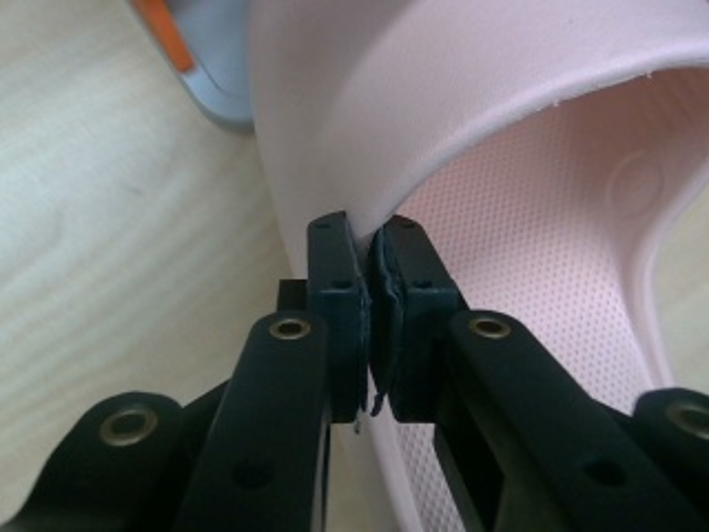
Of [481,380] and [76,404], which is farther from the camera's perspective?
[76,404]

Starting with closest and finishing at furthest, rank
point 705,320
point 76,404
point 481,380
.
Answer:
point 481,380
point 76,404
point 705,320

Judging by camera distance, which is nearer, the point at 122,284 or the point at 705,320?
the point at 122,284

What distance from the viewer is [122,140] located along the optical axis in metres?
0.192

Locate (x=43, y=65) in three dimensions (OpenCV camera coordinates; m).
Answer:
(-0.128, -0.083, 0.190)

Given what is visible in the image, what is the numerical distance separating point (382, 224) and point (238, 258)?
9.8 cm

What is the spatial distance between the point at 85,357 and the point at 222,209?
0.079 m

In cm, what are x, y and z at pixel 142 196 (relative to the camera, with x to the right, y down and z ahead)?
(-8.6, -2.8, 19.1)

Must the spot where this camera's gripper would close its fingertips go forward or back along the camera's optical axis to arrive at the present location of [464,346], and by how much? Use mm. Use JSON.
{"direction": "back", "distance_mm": 40}

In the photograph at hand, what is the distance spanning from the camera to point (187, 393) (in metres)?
0.186

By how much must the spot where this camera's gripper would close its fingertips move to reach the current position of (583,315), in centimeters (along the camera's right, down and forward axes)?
(8.3, 1.1, 7.3)

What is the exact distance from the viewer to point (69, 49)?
0.630 ft

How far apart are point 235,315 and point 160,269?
1.40 inches

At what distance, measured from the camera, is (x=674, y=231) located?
0.225m

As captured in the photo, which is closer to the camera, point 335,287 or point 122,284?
point 335,287

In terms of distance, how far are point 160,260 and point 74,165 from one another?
5.2 cm

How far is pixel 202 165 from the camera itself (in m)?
0.196

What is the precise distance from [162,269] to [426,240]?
0.414 ft

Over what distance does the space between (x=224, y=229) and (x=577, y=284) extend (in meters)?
0.139

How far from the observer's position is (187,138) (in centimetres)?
19.6

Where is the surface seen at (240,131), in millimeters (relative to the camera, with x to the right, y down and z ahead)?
(-48, -56, 199)

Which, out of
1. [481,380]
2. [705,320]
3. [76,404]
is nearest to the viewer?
[481,380]

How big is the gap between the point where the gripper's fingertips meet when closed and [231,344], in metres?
0.096

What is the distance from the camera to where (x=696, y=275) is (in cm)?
22.5

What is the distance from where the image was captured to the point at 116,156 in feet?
0.626

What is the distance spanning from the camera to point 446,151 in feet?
0.321

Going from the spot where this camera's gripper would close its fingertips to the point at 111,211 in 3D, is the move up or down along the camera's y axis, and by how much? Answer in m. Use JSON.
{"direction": "up", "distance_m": 0.029}
